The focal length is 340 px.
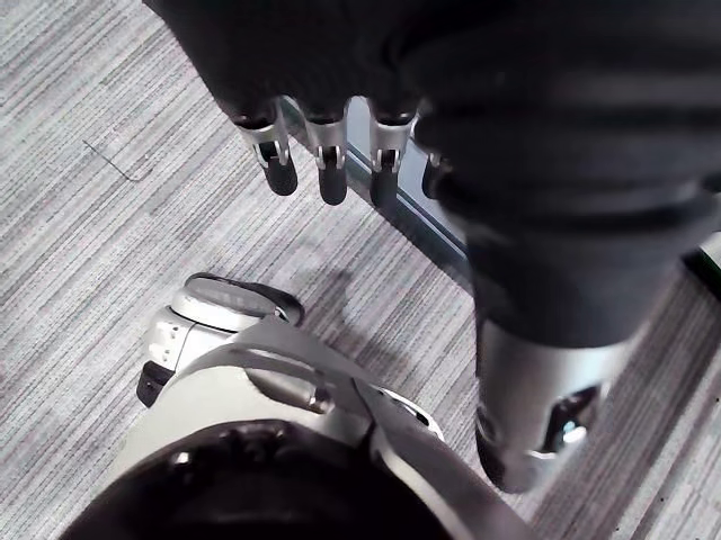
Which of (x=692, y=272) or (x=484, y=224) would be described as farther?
(x=692, y=272)

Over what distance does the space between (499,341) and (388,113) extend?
0.284 ft

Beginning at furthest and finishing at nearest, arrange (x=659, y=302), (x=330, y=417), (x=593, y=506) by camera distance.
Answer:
(x=659, y=302)
(x=593, y=506)
(x=330, y=417)

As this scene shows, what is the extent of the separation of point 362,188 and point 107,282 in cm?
42.7

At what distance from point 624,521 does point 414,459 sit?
2.489 feet

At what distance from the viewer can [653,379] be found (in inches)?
25.40

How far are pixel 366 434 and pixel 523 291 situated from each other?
0.282 ft

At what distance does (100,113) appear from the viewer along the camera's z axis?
53.8cm

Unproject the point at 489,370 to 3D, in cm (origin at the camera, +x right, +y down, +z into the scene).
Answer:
(3.3, 2.5, 9.4)

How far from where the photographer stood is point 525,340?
0.081 metres

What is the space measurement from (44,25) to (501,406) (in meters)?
0.837

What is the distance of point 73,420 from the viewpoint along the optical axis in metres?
0.500

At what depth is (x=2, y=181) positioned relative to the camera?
50.8 centimetres

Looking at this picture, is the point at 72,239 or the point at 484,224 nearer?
the point at 484,224

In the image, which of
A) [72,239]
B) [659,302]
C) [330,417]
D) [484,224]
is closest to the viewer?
[484,224]

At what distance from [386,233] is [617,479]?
0.610m

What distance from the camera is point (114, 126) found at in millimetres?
540

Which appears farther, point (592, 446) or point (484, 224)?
point (592, 446)

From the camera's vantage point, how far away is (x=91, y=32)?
543 mm

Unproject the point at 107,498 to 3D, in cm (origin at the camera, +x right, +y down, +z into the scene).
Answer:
(-7.9, 6.6, 10.2)

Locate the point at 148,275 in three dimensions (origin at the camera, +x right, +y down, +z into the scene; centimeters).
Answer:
(-34.6, -0.8, 53.3)

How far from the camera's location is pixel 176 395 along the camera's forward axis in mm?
156

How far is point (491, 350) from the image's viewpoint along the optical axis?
8.9cm
